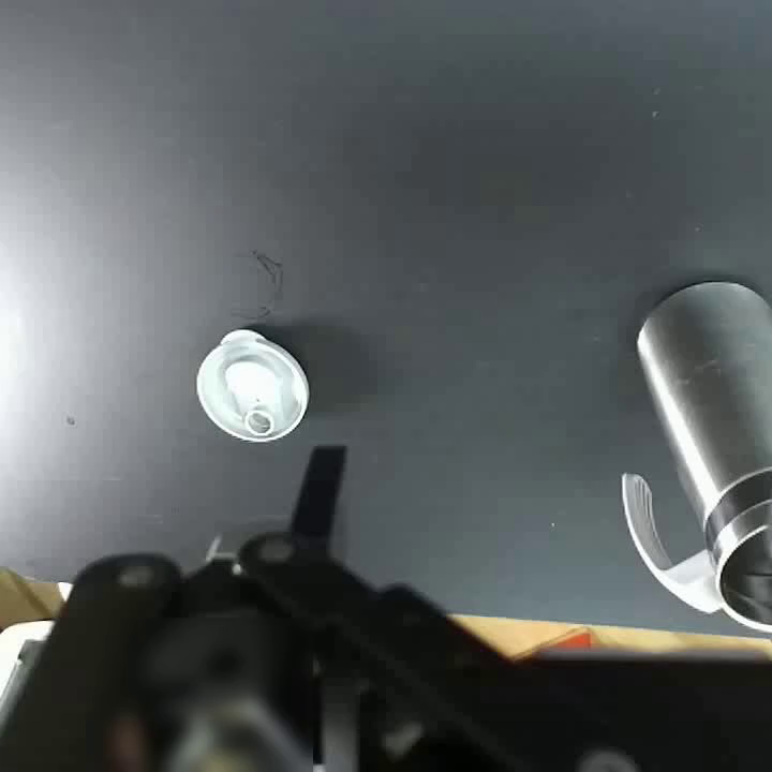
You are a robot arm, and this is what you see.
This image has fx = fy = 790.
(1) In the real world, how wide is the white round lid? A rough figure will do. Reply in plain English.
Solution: It's about 9 centimetres across.
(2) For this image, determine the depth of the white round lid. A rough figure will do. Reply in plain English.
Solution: Somewhere near 62 centimetres.
